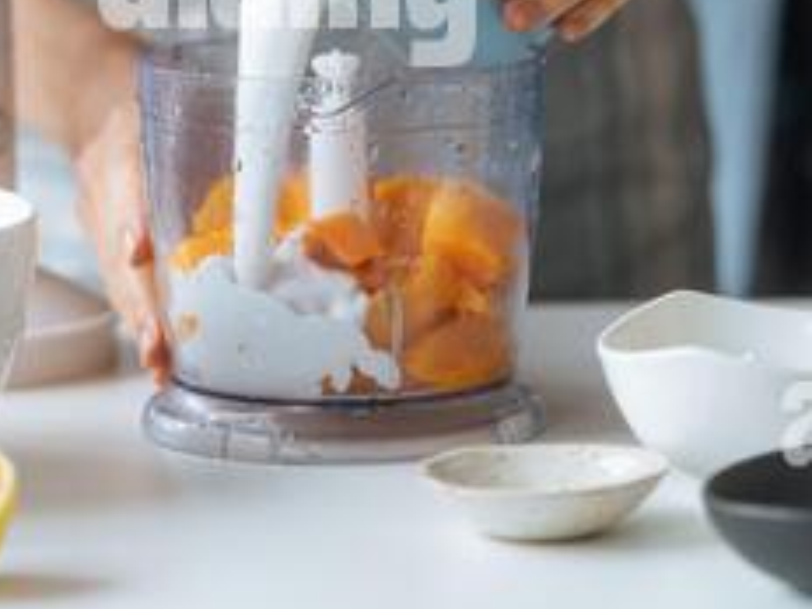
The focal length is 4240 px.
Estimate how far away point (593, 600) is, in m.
1.385
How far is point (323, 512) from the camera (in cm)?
149.1
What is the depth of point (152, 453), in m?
1.581
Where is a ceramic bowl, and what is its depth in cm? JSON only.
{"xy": [547, 488], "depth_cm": 146.1}
